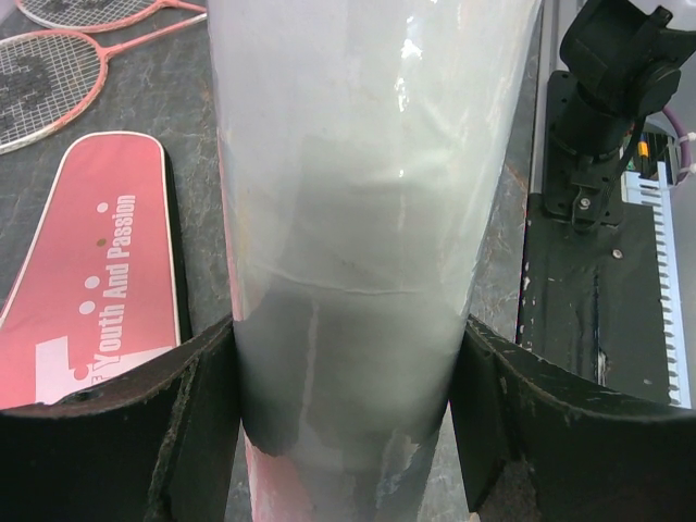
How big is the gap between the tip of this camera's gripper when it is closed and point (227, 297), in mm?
250

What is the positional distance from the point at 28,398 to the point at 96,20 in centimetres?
49.6

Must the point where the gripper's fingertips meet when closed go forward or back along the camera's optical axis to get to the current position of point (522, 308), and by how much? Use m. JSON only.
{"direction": "forward", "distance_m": 0.211}

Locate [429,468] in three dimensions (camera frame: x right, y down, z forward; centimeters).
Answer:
(2.2, 6.1, 12.7)

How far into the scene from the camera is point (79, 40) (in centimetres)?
53.3

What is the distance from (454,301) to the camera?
0.092 metres

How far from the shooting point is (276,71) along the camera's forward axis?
6.7cm

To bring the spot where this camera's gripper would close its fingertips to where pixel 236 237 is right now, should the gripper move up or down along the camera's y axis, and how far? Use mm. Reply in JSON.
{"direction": "up", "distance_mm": 24}

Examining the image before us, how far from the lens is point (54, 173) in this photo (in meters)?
0.445

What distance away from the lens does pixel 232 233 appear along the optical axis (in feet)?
0.292

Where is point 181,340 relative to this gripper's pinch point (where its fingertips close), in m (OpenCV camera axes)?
(-0.137, 0.044, 0.190)

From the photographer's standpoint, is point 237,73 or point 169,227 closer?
point 237,73

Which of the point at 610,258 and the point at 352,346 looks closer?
the point at 352,346

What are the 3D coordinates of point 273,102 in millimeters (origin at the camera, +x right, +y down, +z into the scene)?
(-13, -26, 69)

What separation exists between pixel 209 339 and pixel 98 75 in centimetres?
53.1

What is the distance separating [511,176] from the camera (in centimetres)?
42.5

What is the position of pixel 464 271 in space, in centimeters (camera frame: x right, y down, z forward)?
(2.3, 0.2, 9.0)

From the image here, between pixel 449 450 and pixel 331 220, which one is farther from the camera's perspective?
pixel 449 450

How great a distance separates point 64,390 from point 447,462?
288 mm

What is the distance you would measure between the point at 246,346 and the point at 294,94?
0.062 m

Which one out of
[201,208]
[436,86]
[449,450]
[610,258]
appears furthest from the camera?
[201,208]

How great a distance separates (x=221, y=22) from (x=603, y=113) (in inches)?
15.57

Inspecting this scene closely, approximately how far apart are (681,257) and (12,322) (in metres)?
0.572

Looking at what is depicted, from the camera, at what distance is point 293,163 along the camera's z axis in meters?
0.072

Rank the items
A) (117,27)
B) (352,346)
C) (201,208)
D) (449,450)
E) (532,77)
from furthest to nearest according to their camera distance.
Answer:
(117,27) > (532,77) > (201,208) > (449,450) > (352,346)

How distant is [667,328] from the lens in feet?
1.131

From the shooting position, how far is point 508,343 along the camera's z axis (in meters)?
0.109
